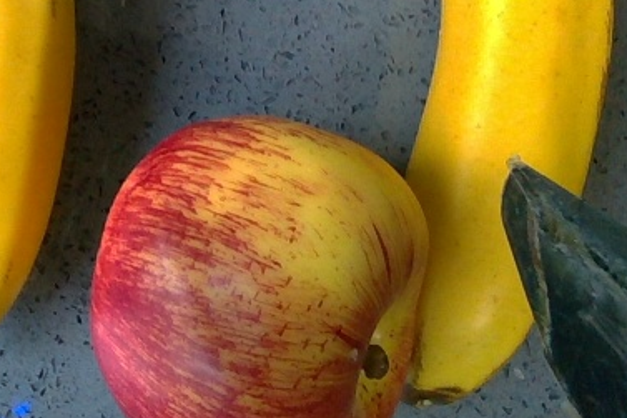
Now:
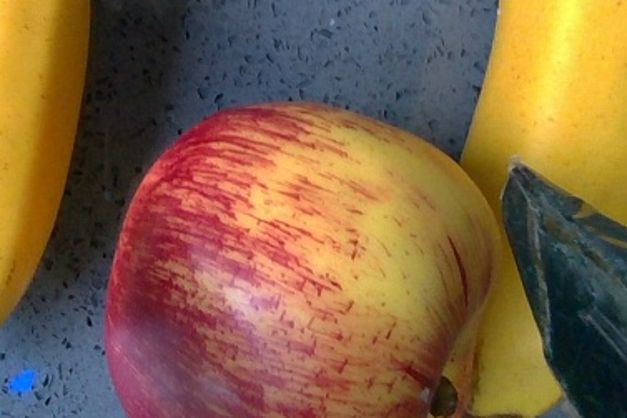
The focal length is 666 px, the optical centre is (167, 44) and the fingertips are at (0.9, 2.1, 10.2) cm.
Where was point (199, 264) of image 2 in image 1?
[166, 252]
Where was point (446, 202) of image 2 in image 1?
[373, 195]
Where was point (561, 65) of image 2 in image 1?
[487, 79]
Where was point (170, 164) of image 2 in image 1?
[144, 171]
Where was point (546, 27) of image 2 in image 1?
[474, 45]
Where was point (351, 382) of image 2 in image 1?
[290, 343]
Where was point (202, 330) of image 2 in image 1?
[169, 307]
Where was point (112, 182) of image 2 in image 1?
[97, 192]
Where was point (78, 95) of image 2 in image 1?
[66, 115]
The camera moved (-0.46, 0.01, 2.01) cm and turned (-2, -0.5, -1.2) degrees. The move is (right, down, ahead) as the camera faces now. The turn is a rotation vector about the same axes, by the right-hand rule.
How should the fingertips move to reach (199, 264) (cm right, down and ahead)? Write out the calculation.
Same point in image 1: (166, 252)
Lens distortion: small
Corrected for the turn = (166, 252) rotated by (2, 0.5, 1.2) degrees = (168, 227)
Shift in y = 227 - 264 = -37 px
Pixels from centre = 227 - 44 = 183 px
Depth = (focal length · move down - pixels from centre · move ahead) / shift = (666 · 0.01 - 183 · 2.01) / (-37) = (6.66 - 367.83) / (-37) = -361.17 / (-37) = 9.8 cm
Right of the camera = (x - centre x) · depth / focal length = (199 - 167) · 9.8 / 666 = 0.5 cm
Down from the camera = (y - centre y) · depth / focal length = (264 - 44) · 9.8 / 666 = 3.2 cm
From the fingertips = (right, down, depth) - fingertips = (0.5, 3.2, 9.8) - (0.9, 2.1, 10.2) = (-0.4, 1.1, -0.4) cm
If I closed now, would that point be between the fingertips? yes
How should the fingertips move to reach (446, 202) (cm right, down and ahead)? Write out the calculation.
Same point in image 1: (373, 195)
Lens distortion: small
Corrected for the turn = (373, 195) rotated by (2, 0.5, 1.2) degrees = (375, 175)
Shift in x = 375 - 446 = -71 px
Pixels from centre = 375 - 167 = 208 px
Depth = (focal length · move right - pixels from centre · move ahead) / shift = (666 · (-0.46) - 208 · 2.01) / (-71) = (-306.36 - 418.08) / (-71) = -724.44 / (-71) = 10.2 cm
Right of the camera = (x - centre x) · depth / focal length = (446 - 167) · 10.2 / 666 = 4.3 cm
Down from the camera = (y - centre y) · depth / focal length = (202 - 44) · 10.2 / 666 = 2.4 cm
From the fingertips = (right, down, depth) - fingertips = (4.3, 2.4, 10.2) - (0.9, 2.1, 10.2) = (3.4, 0.3, 0.0) cm
If I closed now, would that point be between the fingertips? maybe
